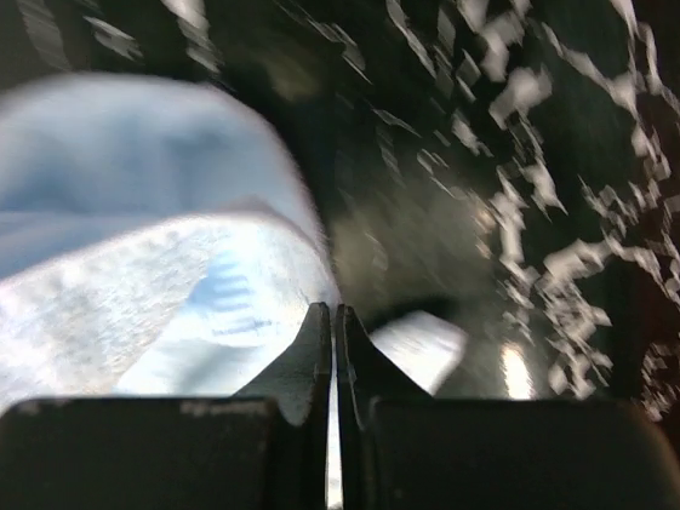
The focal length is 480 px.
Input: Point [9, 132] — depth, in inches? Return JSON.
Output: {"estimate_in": 7.7}
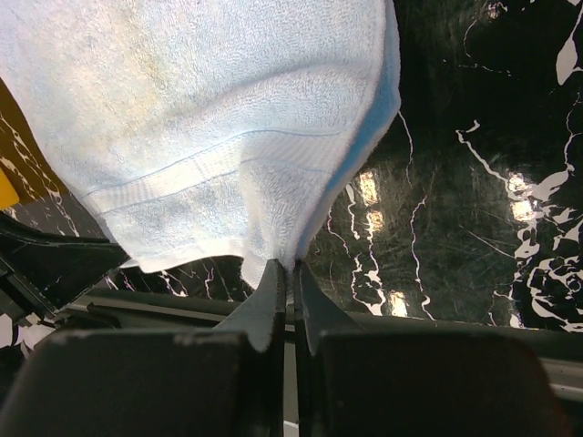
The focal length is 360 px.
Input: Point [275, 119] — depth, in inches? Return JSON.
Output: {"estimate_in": 8.1}
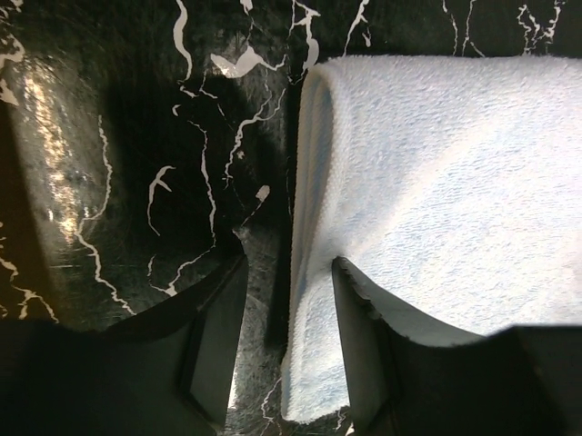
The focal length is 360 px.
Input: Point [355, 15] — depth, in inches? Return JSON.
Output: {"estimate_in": 4.8}
